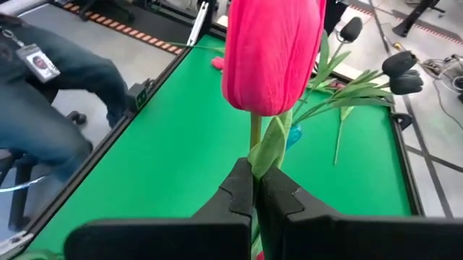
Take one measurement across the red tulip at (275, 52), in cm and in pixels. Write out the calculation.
True size ~ 3.4 cm
Endpoints: (226, 37), (313, 64)
Apparent size = sqrt((313 - 226)**2 + (64 - 37)**2) = 91 px
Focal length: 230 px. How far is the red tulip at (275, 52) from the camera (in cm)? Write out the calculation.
Depth = focal length * true size / apparent size = 230 * 3.4 / 91 = 8.6 cm
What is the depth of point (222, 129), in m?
0.60
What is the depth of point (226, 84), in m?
0.09
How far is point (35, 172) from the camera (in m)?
1.05
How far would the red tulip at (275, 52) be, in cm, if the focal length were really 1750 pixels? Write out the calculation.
Depth = focal length * true size / apparent size = 1750 * 3.4 / 91 = 65.4 cm
